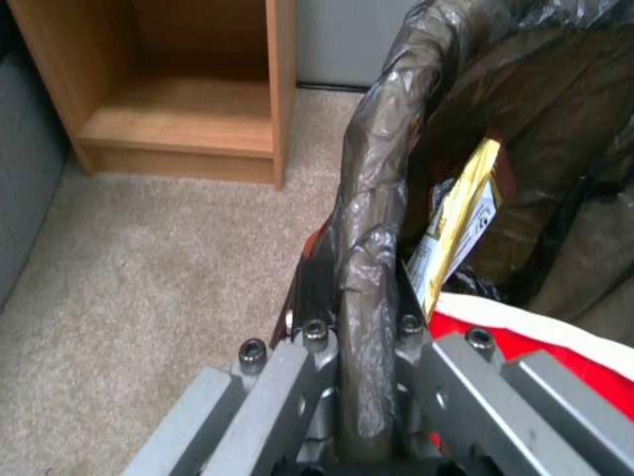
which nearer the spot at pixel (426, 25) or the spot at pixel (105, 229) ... The spot at pixel (426, 25).
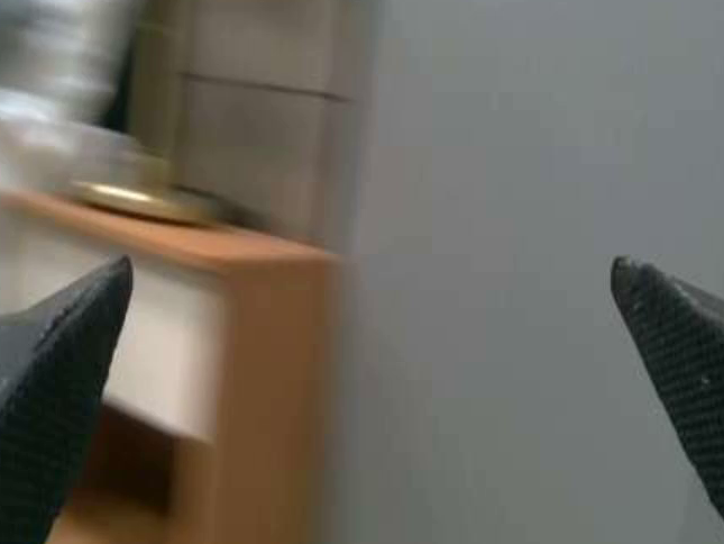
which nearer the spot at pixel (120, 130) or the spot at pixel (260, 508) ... The spot at pixel (260, 508).
